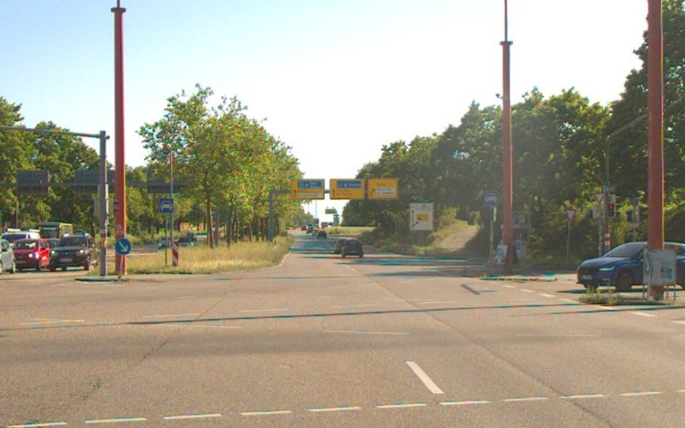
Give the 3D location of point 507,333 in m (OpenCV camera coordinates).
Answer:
(2.72, 1.88, 19.87)

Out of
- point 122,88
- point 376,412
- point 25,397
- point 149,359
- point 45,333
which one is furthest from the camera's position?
point 122,88

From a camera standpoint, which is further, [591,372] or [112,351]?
[112,351]

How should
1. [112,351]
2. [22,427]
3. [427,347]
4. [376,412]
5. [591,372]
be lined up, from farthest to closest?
[427,347]
[112,351]
[591,372]
[376,412]
[22,427]

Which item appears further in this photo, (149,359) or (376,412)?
(149,359)

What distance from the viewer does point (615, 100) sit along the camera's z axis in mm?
72721

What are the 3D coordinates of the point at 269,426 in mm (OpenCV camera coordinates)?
(-624, 1743, 10268)

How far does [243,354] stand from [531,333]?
586 cm

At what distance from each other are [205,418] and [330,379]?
3.09 metres

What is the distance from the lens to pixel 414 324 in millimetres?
21636

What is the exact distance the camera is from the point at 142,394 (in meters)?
11.9

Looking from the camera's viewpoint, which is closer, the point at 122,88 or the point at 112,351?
the point at 112,351

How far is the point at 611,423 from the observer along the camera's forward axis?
1044 centimetres

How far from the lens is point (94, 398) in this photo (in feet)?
38.3

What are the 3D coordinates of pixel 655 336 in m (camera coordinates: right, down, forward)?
(5.02, 1.87, 19.44)

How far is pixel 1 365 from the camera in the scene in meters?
14.4

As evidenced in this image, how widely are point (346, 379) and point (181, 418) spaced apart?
3124mm

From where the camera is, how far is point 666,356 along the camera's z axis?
1629 cm

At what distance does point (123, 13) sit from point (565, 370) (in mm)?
36306

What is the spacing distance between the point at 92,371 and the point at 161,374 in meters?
0.94

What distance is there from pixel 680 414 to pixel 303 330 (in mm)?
9866

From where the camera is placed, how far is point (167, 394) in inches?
472

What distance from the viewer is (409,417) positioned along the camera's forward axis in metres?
10.7
